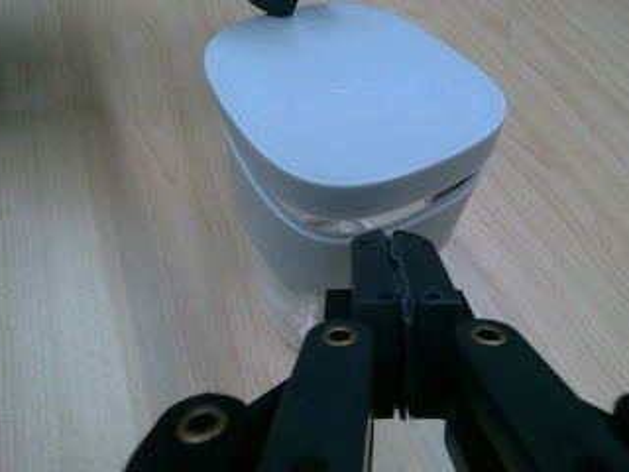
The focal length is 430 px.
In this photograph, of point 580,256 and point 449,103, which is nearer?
point 449,103

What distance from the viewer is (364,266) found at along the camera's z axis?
91mm

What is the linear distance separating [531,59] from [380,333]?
350 millimetres

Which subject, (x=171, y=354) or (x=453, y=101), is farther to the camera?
(x=171, y=354)

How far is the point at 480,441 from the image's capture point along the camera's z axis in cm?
6.4

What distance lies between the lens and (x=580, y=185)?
267 millimetres

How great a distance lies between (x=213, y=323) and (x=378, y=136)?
13.3 centimetres

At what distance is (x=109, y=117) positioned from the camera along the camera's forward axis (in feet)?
0.914

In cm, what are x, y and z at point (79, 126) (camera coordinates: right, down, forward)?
(-14.2, -6.7, 27.3)

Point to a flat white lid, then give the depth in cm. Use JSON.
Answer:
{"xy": [350, 93], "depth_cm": 12.8}

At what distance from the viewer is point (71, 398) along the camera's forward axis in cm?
19.0

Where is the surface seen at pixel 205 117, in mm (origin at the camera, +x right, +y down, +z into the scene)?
(-70, -77, 285)

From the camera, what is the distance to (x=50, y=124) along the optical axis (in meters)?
0.272

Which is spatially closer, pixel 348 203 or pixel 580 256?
pixel 348 203

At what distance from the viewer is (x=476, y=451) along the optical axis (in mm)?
64

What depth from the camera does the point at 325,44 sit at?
140 millimetres

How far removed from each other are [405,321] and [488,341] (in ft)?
0.051

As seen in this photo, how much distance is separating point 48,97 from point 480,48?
0.318 metres
